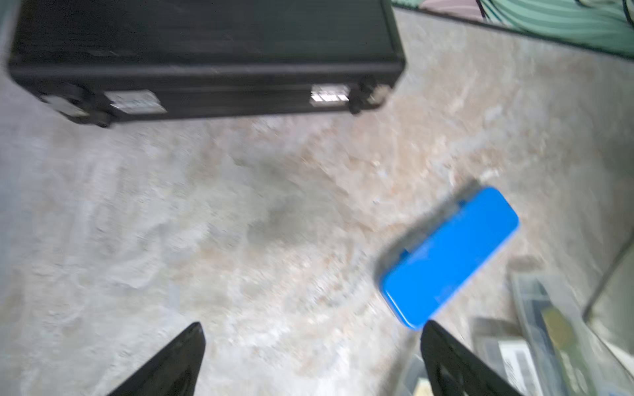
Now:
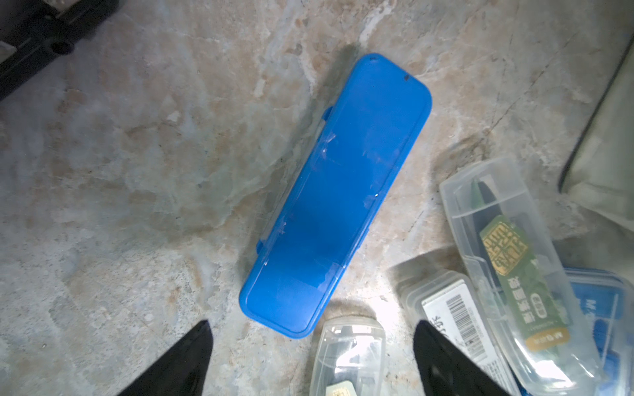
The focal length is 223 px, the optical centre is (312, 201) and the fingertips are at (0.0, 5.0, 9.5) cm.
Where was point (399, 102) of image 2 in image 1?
[501, 216]
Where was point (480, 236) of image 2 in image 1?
[542, 314]
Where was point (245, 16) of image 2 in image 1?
[428, 141]
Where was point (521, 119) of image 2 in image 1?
[561, 262]
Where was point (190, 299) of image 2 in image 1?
[337, 266]
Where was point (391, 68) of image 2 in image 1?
[501, 198]
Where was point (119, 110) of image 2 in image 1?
[350, 146]
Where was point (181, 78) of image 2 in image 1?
[388, 149]
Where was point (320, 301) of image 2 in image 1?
[430, 312]
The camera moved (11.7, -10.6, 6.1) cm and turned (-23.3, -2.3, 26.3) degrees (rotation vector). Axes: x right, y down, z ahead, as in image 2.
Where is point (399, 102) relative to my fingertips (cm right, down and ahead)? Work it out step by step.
Match in image 1: (501, 216)
Lens distortion: small
With the camera's turn undone = (501, 216) rotated by (23.3, 2.3, -26.3) degrees = (509, 16)
Disparity in x = 509 − 399 = 110 px
Pixels from centre = 509 − 312 = 197 px
Depth = (focal length × move right − pixels from centre × move ahead) / disparity = (223 × 11.7 − 197 × 6.1) / 110 = (2609.1 − 1201.7) / 110 = 1407.4 / 110 = 12.8 cm
Right of the camera ≈ 5.0 cm
Down from the camera ≈ -5.4 cm
Offset = (right, down, depth) − fingertips = (5.0, -5.4, 12.8) − (0.0, 5.0, 9.5) = (5.0, -10.4, 3.3) cm
Between the fingers? no
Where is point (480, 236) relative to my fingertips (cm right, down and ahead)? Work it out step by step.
Match in image 1: (542, 314)
Lens distortion: small, but non-square pixels can throw off triangulation
Depth ≈ 13.8 cm
Right of the camera ≈ 10.4 cm
Down from the camera ≈ 2.0 cm
Offset = (right, down, depth) − fingertips = (10.4, 2.0, 13.8) − (0.0, 5.0, 9.5) = (10.4, -3.0, 4.3) cm
Between the fingers? no
